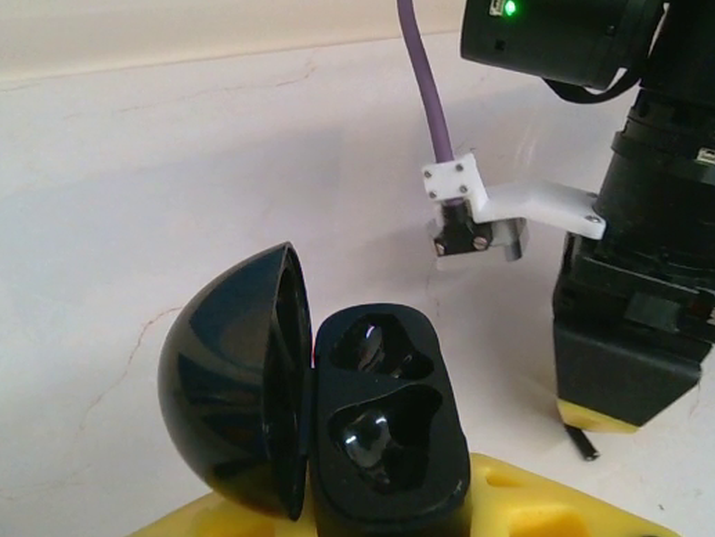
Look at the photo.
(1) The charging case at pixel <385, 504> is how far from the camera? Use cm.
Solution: 6.4 cm or so.
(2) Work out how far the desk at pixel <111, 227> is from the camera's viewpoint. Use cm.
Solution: The depth is 33.6 cm.
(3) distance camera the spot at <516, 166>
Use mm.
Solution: That's 449 mm.
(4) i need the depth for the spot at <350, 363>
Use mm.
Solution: It's 91 mm away.
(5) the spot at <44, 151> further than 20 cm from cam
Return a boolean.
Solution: True
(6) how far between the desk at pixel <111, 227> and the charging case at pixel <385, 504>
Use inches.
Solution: Roughly 12.5 in.
